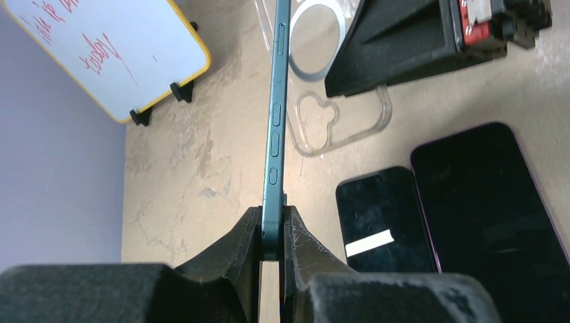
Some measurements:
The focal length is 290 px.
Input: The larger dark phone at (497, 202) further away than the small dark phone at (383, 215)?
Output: nope
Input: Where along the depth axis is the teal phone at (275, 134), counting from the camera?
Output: 5.0 inches
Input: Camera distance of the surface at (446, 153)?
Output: 8.5 inches
